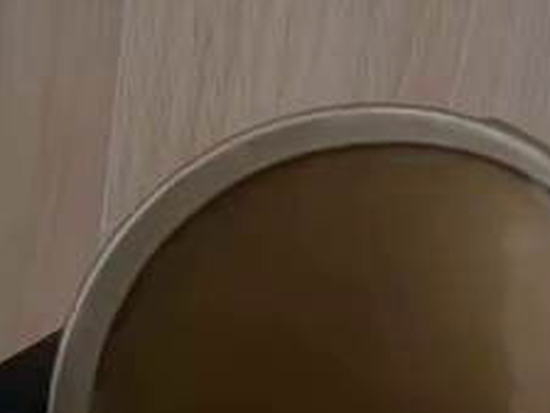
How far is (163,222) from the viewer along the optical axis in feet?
0.244

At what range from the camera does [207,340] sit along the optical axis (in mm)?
73

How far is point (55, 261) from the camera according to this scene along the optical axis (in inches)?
12.36

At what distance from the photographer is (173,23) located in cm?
17.6

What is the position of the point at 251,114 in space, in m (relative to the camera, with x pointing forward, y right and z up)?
(0.176, -0.005, 0.020)

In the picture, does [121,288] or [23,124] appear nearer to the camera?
[121,288]

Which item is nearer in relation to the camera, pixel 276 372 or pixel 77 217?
pixel 276 372

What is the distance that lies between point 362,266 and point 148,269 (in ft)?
0.065

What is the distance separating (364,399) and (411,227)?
0.016 m

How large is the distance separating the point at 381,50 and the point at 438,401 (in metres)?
0.117

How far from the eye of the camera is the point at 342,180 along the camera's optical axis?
73 millimetres

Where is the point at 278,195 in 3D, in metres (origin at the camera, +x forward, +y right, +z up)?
(0.074, 0.000, 0.001)

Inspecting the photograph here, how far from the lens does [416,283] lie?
0.071 meters

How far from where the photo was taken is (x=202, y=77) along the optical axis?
0.176 meters

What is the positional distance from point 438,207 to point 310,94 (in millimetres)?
107

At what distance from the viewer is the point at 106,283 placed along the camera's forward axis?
0.244 feet

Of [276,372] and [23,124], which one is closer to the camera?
[276,372]
